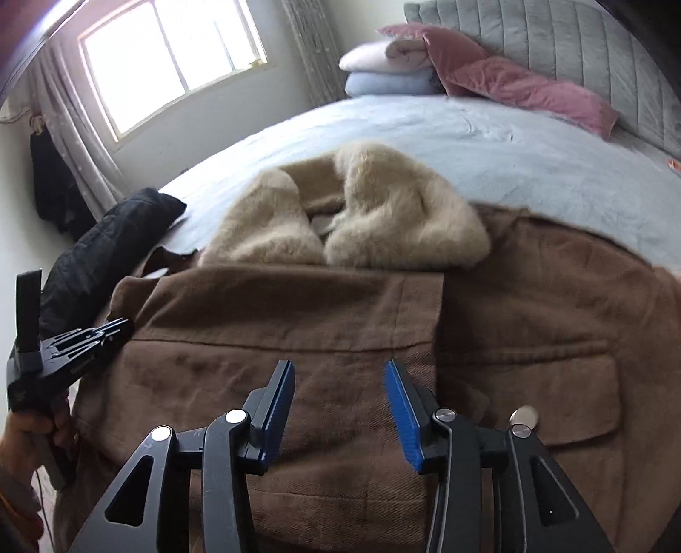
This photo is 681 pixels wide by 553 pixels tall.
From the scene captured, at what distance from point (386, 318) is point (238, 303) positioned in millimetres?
105

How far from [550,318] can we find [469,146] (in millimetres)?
396

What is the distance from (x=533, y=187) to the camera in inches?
9.92

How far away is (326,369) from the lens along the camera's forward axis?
14.2 centimetres

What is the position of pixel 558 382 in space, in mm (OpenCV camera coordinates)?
(116, 45, 100)

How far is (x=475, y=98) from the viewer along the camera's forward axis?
0.699m

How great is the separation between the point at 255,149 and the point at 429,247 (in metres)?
0.801

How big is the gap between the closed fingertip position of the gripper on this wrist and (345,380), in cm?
0.8

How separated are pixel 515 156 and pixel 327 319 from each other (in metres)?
0.426

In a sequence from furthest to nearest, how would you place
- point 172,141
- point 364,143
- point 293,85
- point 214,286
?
1. point 293,85
2. point 172,141
3. point 364,143
4. point 214,286

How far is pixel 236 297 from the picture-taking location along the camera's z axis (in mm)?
182

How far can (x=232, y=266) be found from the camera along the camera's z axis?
0.633 ft

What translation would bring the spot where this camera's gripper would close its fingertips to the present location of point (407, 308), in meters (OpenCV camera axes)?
(0.037, -0.031, 0.018)

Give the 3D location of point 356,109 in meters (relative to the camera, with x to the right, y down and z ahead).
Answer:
(0.059, -0.706, 0.796)

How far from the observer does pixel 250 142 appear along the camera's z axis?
0.874 metres

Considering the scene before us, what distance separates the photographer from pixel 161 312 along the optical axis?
0.200 meters

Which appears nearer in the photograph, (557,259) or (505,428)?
(505,428)

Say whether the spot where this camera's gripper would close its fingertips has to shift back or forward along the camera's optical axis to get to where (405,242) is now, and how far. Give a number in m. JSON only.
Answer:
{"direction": "forward", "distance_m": 0.039}

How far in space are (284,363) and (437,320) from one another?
0.082 metres

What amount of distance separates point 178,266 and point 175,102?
197.9cm

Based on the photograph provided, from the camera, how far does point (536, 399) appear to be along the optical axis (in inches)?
3.99

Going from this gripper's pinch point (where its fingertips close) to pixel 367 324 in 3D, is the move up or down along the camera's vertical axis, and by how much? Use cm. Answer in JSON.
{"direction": "up", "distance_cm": 2.2}

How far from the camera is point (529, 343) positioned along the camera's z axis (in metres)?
0.119

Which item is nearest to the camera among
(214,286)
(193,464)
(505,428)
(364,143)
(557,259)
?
(193,464)

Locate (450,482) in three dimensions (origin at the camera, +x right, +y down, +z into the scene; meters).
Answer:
(0.027, 0.045, 0.049)

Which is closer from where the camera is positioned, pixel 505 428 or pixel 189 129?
pixel 505 428

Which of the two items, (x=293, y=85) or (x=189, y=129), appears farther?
(x=293, y=85)
